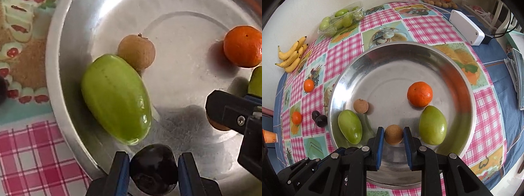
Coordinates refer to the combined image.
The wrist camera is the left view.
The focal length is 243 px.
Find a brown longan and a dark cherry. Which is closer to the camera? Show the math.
Brown longan: pixel (136, 53), depth ≈ 15.4 cm
Dark cherry: pixel (153, 169), depth ≈ 11.9 cm
Comparison: 11.9 < 15.4
Closer to the camera: dark cherry
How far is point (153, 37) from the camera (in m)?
0.18
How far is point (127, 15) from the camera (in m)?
0.18
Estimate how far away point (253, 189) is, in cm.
16.6
